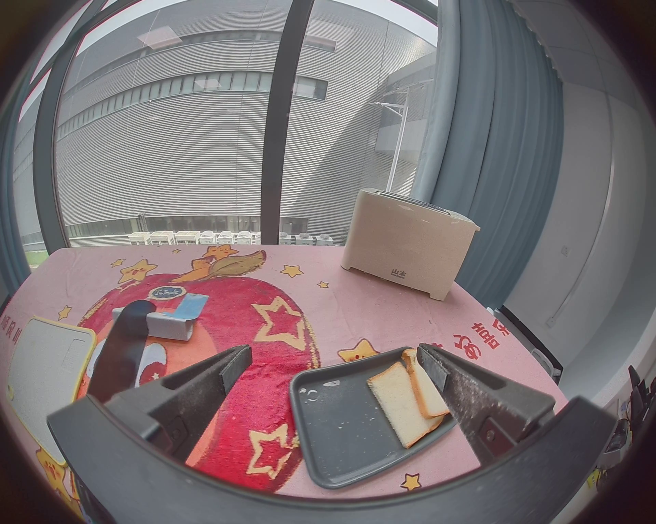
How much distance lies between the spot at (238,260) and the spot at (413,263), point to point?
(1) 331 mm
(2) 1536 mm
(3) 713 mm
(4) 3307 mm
1

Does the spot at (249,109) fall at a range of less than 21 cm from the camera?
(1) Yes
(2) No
2

